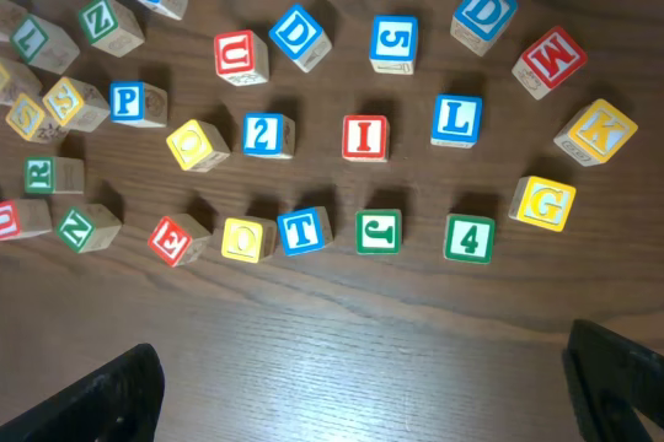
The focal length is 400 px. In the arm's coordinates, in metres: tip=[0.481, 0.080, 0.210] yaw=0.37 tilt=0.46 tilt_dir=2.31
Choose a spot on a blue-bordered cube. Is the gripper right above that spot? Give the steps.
Blue-bordered cube: at (459, 108)
Spot straight below the gripper: (400, 263)
Offset right in the picture: about 0.041 m
Offset up in the picture: about 0.108 m
Picture right, in the arm's axes = (cos(yaw), sin(yaw)) = (cos(0.37), sin(0.37)) = (0.932, 0.362)
Picture up, in the arm's axes = (-sin(yaw), cos(yaw)) = (-0.362, 0.932)
Move = offset right * picture right + offset up * picture up = 0.041 * (0.932, 0.362) + 0.108 * (-0.362, 0.932) = (-0.001, 0.115) m
Goal = tip + move = (0.481, 0.080) + (-0.001, 0.115) = (0.480, 0.195) m
Length of the move = sqrt((-0.001)^2 + 0.115^2) = 0.115 m
Lined up (within 0.02 m)? 0.115 >= 0.02, so no
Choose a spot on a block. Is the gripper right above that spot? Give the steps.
Block: at (544, 197)
Spot straight below the gripper: (400, 263)
Offset right in the picture: about 0.095 m
Offset up in the picture: about 0.049 m
Picture right, in the arm's axes = (cos(yaw), sin(yaw)) = (cos(0.37), sin(0.37)) = (0.932, 0.362)
Picture up, in the arm's axes = (-sin(yaw), cos(yaw)) = (-0.362, 0.932)
Move = offset right * picture right + offset up * picture up = 0.095 * (0.932, 0.362) + 0.049 * (-0.362, 0.932) = (0.071, 0.080) m
Goal = tip + move = (0.481, 0.080) + (0.071, 0.080) = (0.552, 0.160) m
Length of the move = sqrt(0.071^2 + 0.080^2) = 0.107 m
Lined up (within 0.02 m)? 0.107 >= 0.02, so no
